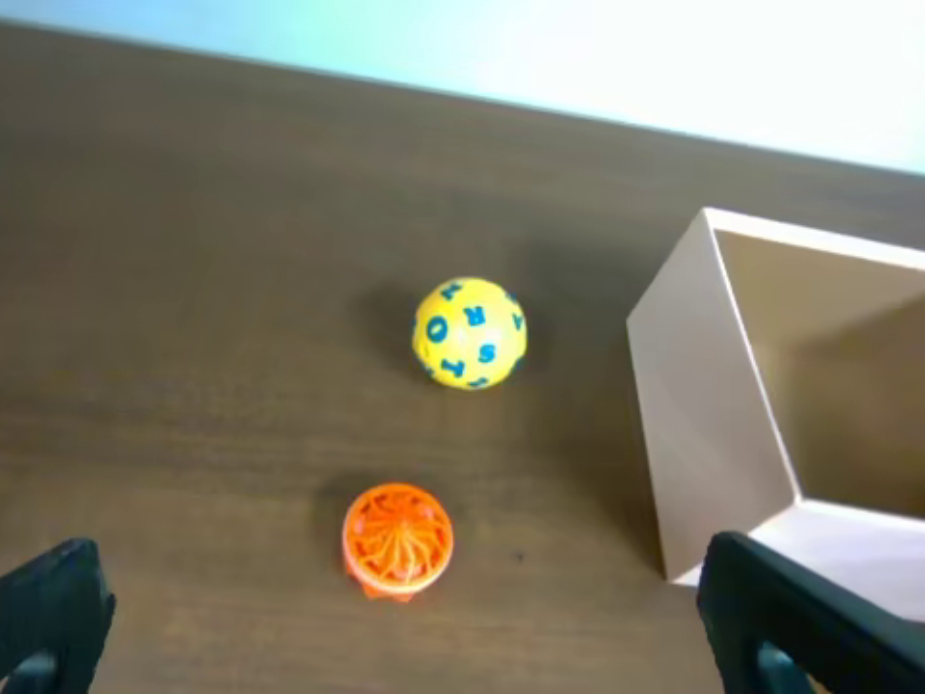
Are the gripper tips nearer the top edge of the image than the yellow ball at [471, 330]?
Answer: No.
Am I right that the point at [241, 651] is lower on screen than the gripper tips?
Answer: Yes.
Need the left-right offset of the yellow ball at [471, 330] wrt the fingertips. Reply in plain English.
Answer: The horizontal offset in the image from the tool tip to the yellow ball at [471, 330] is 3.2 centimetres right.
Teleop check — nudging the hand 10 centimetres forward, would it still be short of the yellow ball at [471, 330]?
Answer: Yes
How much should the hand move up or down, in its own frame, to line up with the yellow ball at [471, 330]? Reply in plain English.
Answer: The up/down offset of the yellow ball at [471, 330] from the tool axis, in the gripper's own frame, is 6.6 centimetres down.
